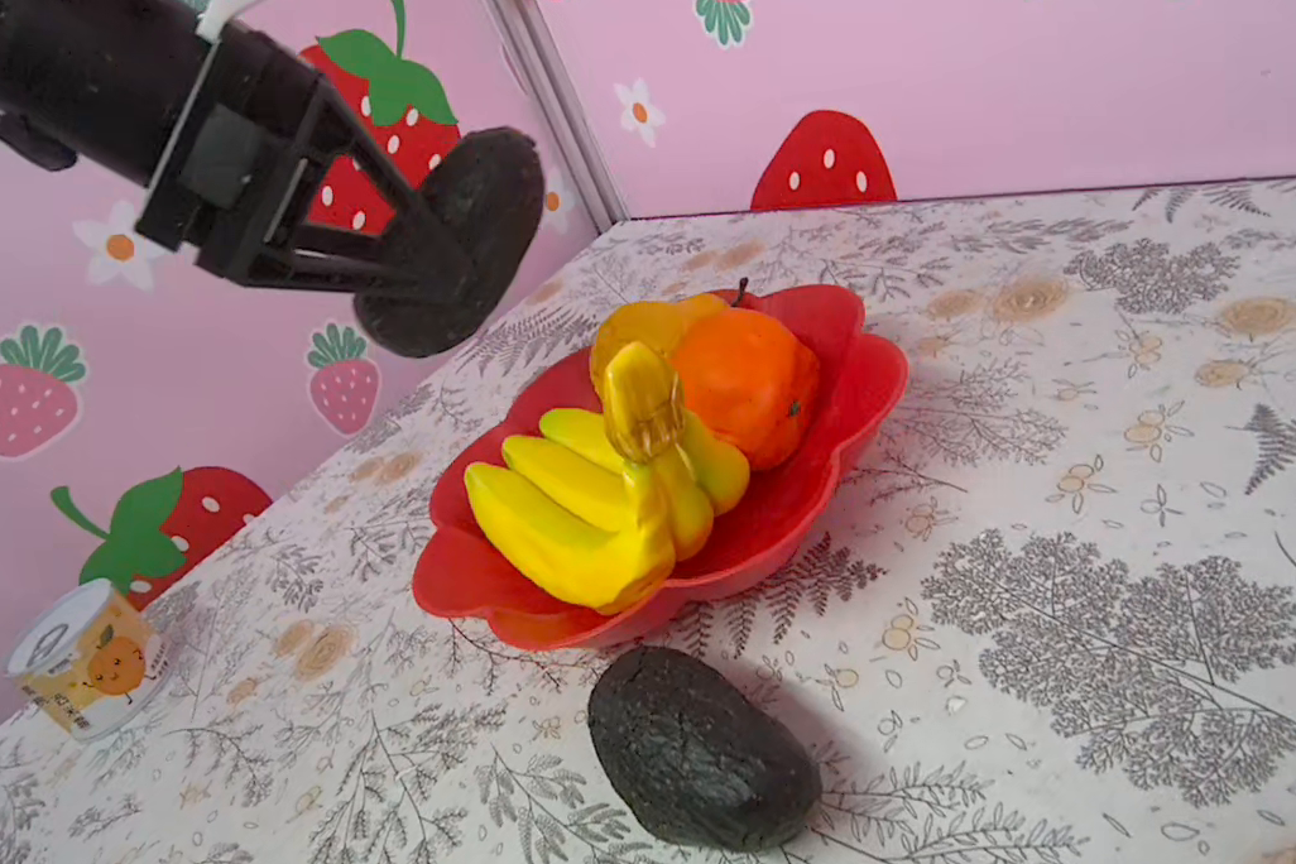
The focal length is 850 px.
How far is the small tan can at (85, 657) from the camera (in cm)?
53.2
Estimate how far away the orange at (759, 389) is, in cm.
40.3
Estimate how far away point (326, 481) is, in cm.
69.1
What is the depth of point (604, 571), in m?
0.363
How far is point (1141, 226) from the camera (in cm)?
46.4
